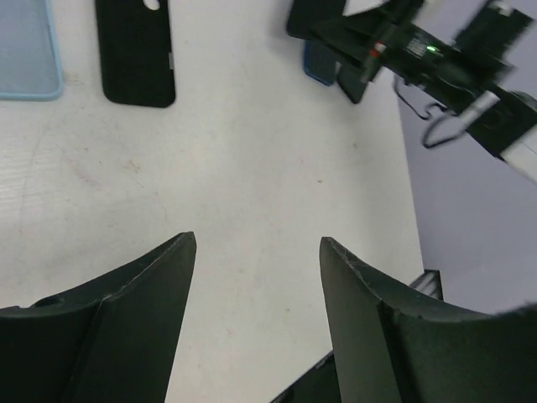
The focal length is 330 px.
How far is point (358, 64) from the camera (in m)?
0.420
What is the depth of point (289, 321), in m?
0.479
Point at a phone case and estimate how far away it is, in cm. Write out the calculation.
Pixel: (135, 35)
Edge pixels: (100, 56), (171, 50)
Apparent size = √((171 - 100)² + (56 - 50)²) = 71 px
Actual size ≈ 7.6 cm
Distance from the camera = focal length · actual size / apparent size = 330 · 7.6 / 71 = 35.3 cm
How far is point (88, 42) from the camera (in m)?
0.321
